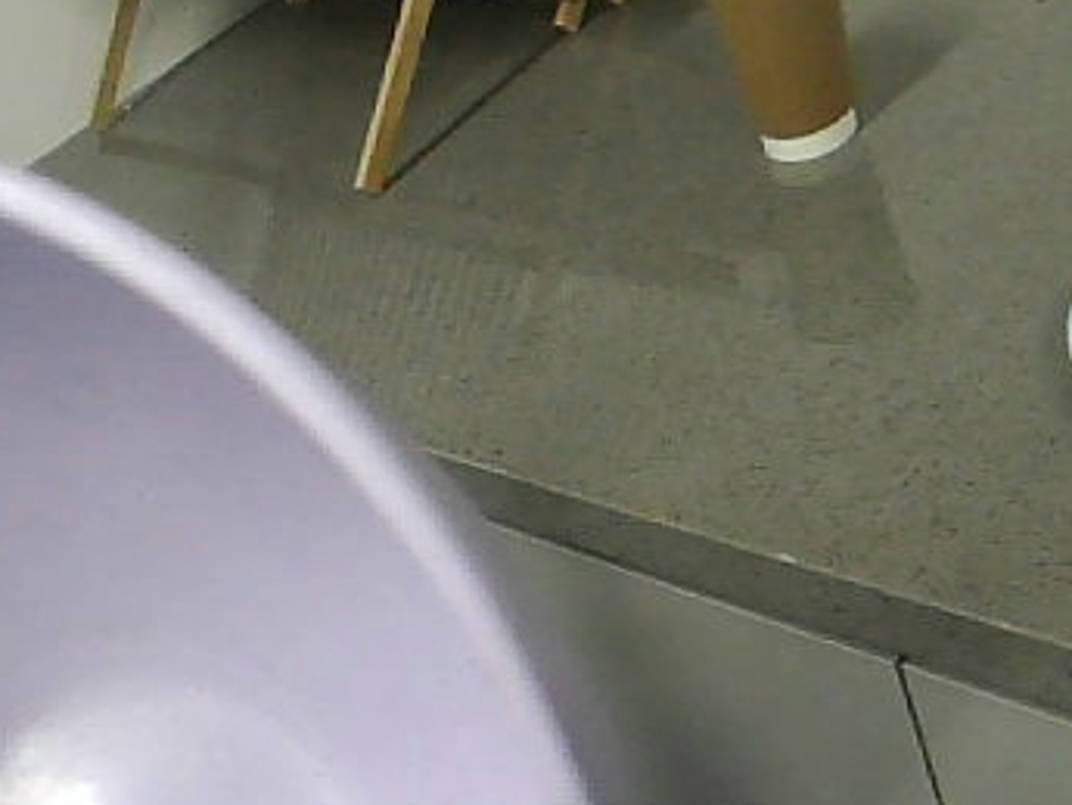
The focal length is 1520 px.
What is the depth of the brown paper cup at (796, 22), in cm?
86.0
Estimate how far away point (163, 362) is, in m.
0.131
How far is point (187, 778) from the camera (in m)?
0.158
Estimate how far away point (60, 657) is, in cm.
15.8
